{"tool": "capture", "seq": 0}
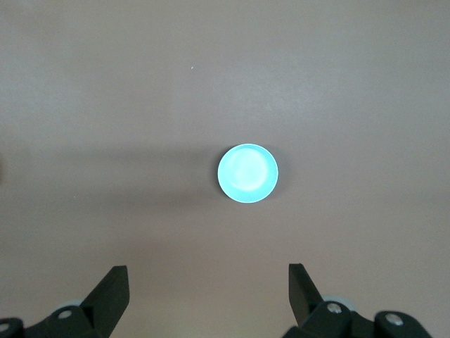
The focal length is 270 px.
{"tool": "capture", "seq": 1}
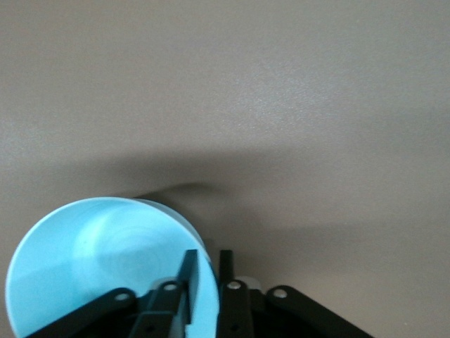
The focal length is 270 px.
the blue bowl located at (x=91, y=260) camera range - 18.7 cm
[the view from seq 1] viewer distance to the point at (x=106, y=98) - 18.0 cm
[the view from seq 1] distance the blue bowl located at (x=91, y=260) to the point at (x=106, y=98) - 11.2 cm
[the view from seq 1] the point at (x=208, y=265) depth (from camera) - 16.5 cm
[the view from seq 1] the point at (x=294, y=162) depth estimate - 18.2 cm
